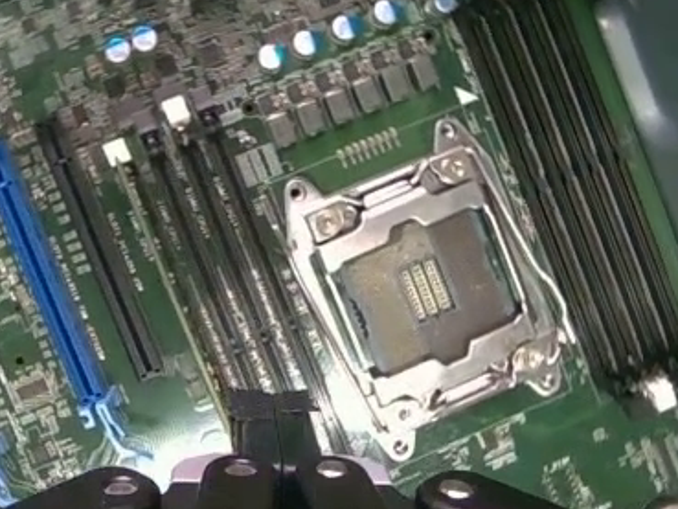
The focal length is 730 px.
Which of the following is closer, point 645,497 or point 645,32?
point 645,32

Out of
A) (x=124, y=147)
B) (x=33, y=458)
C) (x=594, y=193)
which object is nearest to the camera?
(x=124, y=147)

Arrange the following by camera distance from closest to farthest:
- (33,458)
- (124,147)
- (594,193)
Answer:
1. (124,147)
2. (33,458)
3. (594,193)

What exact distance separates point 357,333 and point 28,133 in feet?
0.426

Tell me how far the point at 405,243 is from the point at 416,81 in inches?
2.16

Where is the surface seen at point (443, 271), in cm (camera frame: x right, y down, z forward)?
(3.5, 0.5, 25.6)

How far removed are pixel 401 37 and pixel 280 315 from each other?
0.339ft

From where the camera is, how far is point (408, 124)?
0.252 metres

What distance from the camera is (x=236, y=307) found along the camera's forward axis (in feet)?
0.805

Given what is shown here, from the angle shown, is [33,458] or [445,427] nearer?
[33,458]

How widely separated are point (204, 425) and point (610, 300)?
0.147 metres

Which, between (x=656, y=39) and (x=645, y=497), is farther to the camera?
(x=645, y=497)

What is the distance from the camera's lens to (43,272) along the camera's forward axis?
0.222 meters

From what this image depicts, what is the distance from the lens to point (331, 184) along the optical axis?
9.79 inches

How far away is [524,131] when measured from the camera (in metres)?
0.260

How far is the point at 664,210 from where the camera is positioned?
27.4cm

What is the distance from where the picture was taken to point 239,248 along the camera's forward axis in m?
0.244

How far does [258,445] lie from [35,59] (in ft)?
0.534

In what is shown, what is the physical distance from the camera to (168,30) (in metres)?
0.233

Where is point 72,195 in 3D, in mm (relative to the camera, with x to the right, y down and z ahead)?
(-85, -19, 223)

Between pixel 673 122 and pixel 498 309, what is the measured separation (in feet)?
0.282

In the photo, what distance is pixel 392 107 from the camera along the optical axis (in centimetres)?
25.0

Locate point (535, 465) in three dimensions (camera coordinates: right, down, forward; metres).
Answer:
(0.068, 0.074, 0.272)
